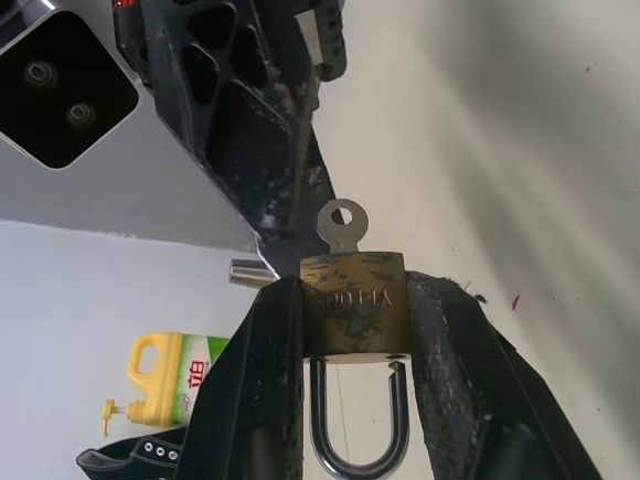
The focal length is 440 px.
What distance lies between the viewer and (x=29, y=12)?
4.70 inches

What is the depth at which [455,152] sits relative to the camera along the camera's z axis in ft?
0.741

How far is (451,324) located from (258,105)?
50 millimetres

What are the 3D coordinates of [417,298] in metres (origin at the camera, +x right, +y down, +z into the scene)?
(0.019, 0.012, 0.085)

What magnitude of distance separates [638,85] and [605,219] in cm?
3.9

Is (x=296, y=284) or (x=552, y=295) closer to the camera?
(x=296, y=284)

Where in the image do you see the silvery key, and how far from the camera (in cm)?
(340, 225), 10.2 cm

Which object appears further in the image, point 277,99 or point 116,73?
point 116,73

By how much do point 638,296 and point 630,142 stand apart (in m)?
0.044

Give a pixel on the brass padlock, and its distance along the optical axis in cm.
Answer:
(353, 308), 9.0 cm

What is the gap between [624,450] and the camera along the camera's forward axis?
0.115 metres

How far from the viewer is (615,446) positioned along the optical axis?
118 millimetres

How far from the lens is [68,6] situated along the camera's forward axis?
0.404ft

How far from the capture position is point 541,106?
0.532ft

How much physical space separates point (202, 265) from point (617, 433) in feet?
2.910

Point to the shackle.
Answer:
[358, 423]

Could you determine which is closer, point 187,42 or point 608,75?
point 187,42

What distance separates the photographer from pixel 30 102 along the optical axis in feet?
0.422

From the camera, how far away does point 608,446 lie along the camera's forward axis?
0.120 meters

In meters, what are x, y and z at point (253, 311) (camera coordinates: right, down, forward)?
(-0.012, 0.013, 0.078)
